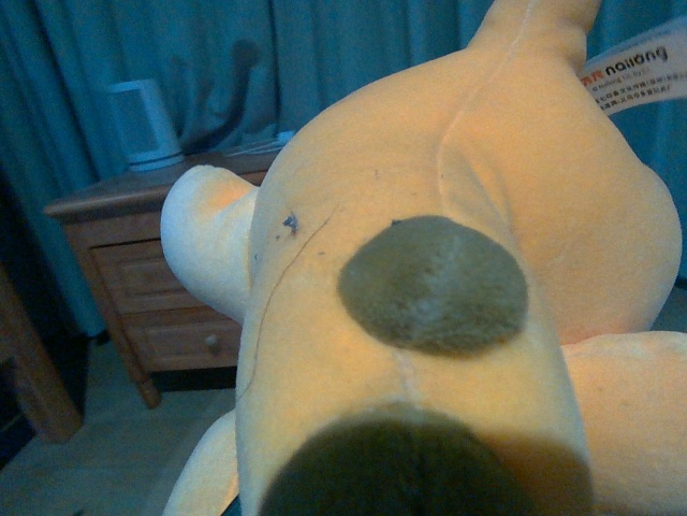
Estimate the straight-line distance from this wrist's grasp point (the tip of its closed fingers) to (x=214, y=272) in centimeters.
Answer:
5.0

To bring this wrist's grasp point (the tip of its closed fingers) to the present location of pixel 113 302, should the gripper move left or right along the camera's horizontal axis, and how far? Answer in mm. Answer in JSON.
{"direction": "left", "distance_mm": 492}

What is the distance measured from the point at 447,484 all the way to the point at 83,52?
126.5cm

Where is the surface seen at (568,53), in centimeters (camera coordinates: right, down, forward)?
(6.3, -5.9, 11.9)

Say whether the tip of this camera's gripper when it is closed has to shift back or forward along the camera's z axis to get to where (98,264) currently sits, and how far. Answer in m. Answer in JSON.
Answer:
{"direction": "forward", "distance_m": 0.765}

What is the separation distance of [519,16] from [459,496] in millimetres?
122

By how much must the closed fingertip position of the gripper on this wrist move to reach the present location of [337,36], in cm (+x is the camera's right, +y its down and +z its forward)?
(-2.1, -52.6, 84.4)

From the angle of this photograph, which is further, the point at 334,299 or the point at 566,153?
the point at 566,153

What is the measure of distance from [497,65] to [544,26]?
23 mm

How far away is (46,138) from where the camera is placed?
3.657 ft

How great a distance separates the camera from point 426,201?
70mm

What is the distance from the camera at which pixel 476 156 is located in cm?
9.1

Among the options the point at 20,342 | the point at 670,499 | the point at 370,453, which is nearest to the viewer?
the point at 370,453

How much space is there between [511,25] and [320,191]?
3.28 inches

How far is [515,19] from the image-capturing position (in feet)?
0.386

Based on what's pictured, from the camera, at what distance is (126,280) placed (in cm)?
87.2

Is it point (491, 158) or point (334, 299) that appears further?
point (491, 158)

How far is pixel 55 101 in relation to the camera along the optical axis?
104.3cm

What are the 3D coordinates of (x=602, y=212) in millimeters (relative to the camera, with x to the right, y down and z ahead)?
(58, -11, 95)

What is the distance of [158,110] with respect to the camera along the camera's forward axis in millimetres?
970

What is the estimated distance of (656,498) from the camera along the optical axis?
0.250ft

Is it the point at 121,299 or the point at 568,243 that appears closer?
the point at 568,243

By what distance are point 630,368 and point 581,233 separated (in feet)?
0.096

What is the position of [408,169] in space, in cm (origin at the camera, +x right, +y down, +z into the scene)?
(1.2, -1.7, 7.7)

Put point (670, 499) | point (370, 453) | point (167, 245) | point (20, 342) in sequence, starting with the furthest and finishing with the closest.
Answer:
point (20, 342) → point (167, 245) → point (670, 499) → point (370, 453)

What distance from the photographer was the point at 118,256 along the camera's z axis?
0.856 m

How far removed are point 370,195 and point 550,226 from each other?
0.149 feet
